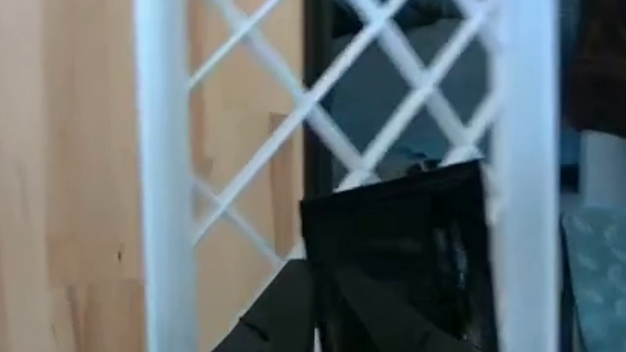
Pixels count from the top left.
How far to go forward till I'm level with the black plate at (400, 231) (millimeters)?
I'd say 11 millimeters.
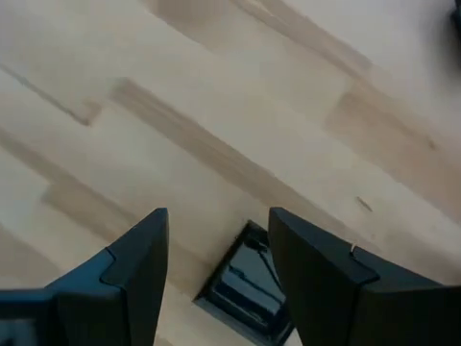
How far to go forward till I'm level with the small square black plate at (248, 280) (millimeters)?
I'd say 64 millimeters.
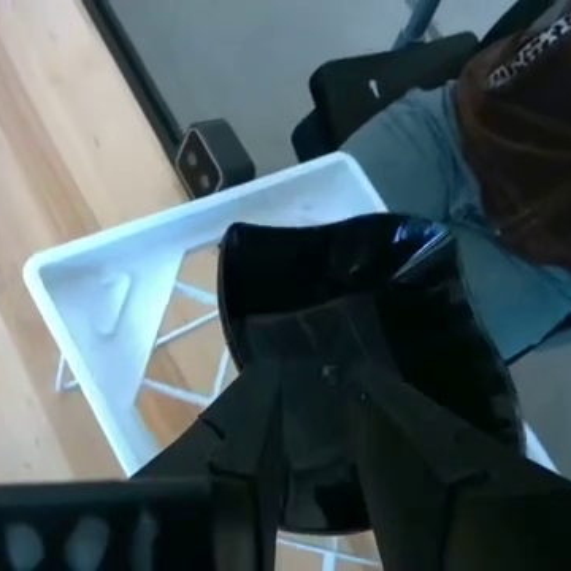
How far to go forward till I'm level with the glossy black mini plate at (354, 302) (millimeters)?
I'd say 78 millimeters.
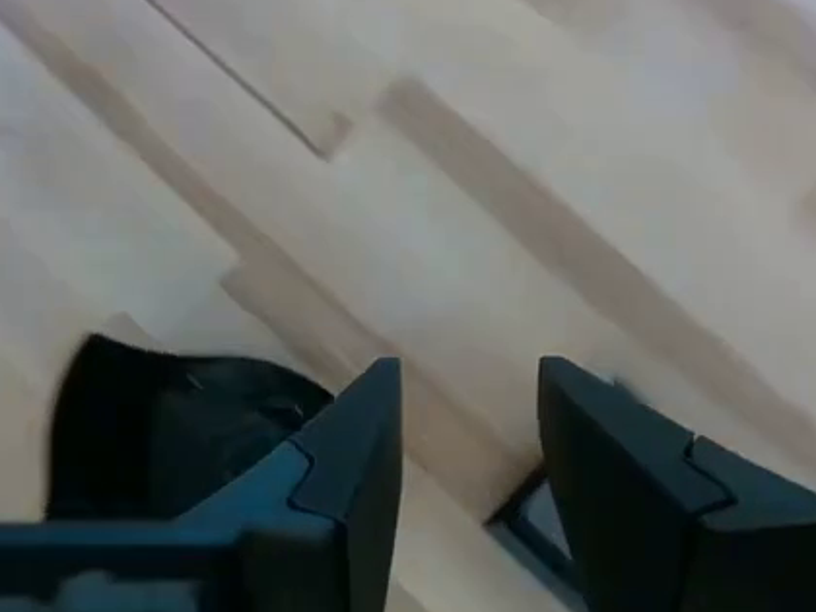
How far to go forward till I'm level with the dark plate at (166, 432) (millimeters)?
I'd say 89 millimeters.
